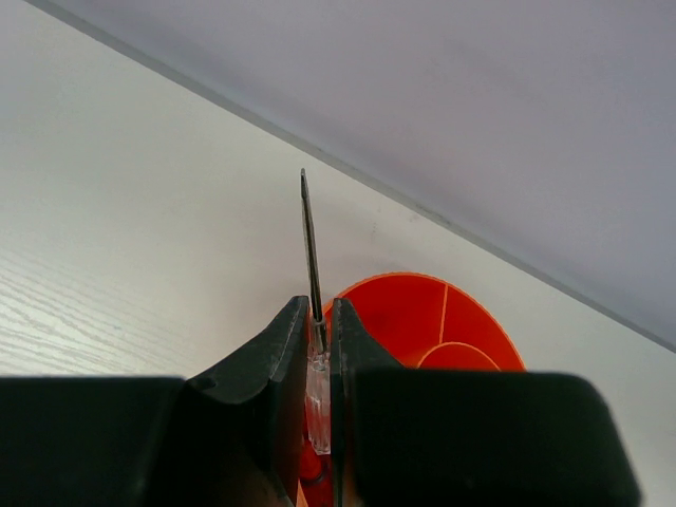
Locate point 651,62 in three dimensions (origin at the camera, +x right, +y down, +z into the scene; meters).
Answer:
(0.193, -0.120, 0.248)

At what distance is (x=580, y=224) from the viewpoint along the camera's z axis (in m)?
0.376

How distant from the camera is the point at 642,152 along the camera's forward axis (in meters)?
0.300

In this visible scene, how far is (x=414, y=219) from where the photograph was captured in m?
0.374

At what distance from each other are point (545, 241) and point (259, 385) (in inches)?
15.89

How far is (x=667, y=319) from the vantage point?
1.548ft

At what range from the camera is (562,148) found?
0.312 m

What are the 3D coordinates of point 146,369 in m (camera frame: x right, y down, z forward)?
(-0.107, 0.063, 0.235)

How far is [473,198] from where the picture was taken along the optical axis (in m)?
0.380

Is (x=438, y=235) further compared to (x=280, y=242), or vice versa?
(x=438, y=235)

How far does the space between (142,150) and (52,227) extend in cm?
7.9

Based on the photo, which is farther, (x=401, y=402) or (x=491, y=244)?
(x=491, y=244)

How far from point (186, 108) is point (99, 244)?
0.415ft

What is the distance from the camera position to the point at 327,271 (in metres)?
0.314

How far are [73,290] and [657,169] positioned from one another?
1.343ft

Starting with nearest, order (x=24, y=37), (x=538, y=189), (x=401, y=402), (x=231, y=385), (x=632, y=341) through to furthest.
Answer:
(x=401, y=402) → (x=231, y=385) → (x=24, y=37) → (x=538, y=189) → (x=632, y=341)

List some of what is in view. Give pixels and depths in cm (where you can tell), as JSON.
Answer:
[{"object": "orange tub", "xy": [474, 321], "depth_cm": 24.1}, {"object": "screwdriver", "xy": [311, 243]}]

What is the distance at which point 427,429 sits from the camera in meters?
0.031
